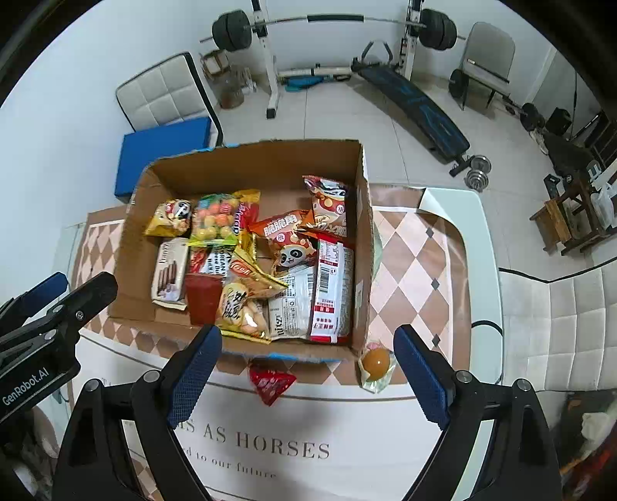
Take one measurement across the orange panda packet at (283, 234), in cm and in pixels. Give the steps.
Actual size ~ 7.1 cm
Endpoints: (277, 215), (294, 266)
Size in the image = sqrt((294 - 277)**2 + (266 - 215)**2) = 54 px
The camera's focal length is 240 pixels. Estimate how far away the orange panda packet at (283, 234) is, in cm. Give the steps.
Distance = focal length * actual size / size in the image = 240 * 7.1 / 54 = 31.6 cm
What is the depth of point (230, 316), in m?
0.255
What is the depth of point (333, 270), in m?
0.296
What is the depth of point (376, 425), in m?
0.262
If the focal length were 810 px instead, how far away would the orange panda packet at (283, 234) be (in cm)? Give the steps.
Distance = focal length * actual size / size in the image = 810 * 7.1 / 54 = 106.5 cm
